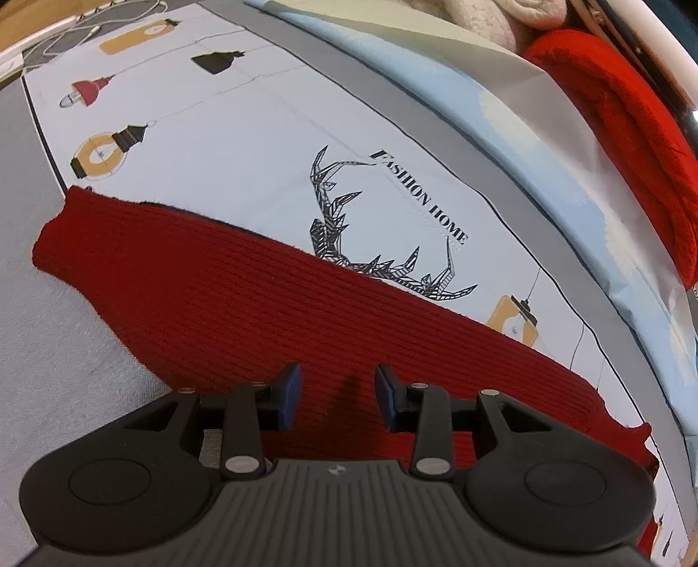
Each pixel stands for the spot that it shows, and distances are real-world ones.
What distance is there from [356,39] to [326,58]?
0.233 feet

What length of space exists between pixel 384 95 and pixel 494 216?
7.95 inches

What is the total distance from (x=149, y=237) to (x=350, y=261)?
147mm

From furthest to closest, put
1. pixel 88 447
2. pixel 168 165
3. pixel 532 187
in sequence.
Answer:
1. pixel 532 187
2. pixel 168 165
3. pixel 88 447

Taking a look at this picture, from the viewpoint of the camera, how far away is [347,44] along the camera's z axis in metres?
0.37

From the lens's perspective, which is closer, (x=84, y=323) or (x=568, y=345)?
(x=84, y=323)

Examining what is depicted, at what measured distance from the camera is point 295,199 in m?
0.26

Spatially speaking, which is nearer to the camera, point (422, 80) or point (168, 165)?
point (168, 165)

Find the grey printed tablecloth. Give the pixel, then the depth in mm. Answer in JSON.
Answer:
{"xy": [244, 144], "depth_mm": 263}

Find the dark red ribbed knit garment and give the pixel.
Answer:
[244, 305]

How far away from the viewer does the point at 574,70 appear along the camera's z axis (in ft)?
1.03

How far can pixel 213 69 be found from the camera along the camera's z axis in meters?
0.29

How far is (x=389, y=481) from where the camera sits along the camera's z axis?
5.7 cm

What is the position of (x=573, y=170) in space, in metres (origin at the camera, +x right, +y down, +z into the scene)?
(0.382, -0.199, 0.408)

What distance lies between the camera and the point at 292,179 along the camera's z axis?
0.26 metres

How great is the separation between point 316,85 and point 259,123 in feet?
0.34

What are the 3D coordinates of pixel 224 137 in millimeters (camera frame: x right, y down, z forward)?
(-105, -140, 259)

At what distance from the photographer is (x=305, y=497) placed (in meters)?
0.05

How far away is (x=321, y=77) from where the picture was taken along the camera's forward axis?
1.099 ft
